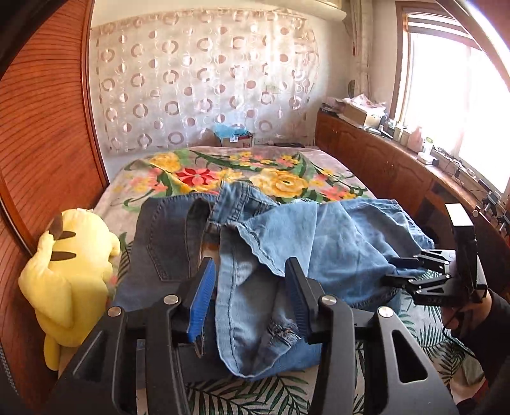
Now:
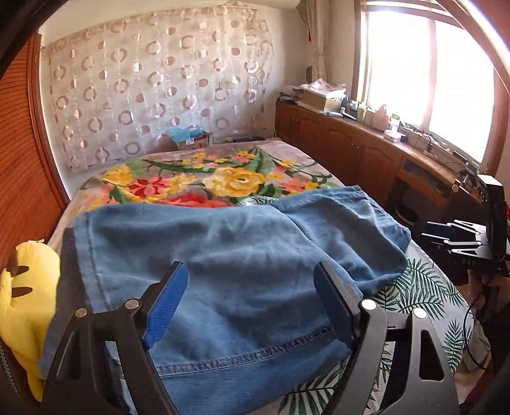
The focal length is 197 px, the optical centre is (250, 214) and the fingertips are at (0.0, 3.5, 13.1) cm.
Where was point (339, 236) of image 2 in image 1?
[381, 236]
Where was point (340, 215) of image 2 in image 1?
[381, 221]
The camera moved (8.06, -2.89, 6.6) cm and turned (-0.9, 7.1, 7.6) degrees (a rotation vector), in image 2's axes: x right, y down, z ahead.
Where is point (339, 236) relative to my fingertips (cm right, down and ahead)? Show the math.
In image 1: (381, 236)
Lens distortion: large, but it mostly cancels out here
Corrected for the turn = (381, 236) rotated by (0.9, -7.1, -7.6) degrees = (350, 217)
Parallax in y = 217 - 236 = -19 px
Pixels from centre = 217 - 214 = 3 px
Depth = (focal length * move down - pixels from centre * move ahead) / parallax = (197 * (-2.89) - 3 * 6.6) / (-19) = (-569.33 - 19.8) / (-19) = -589.13 / (-19) = 31.0 cm
Right of the camera ~ 15.2 cm
Down from the camera ~ 3.6 cm
Offset = (right, down, depth) - fingertips = (15.2, 3.6, 31.0) - (0.0, 3.5, 13.1) = (15.2, 0.1, 17.9) cm
Between the fingers? no
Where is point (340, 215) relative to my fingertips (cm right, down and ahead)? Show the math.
In image 1: (381, 221)
Lens distortion: too large to triangulate
Depth ~ 33.8 cm
Right of the camera ~ 16.6 cm
Down from the camera ~ 0.2 cm
Offset = (right, down, depth) - fingertips = (16.6, 0.2, 33.8) - (0.0, 3.5, 13.1) = (16.6, -3.3, 20.7) cm
Between the fingers? no
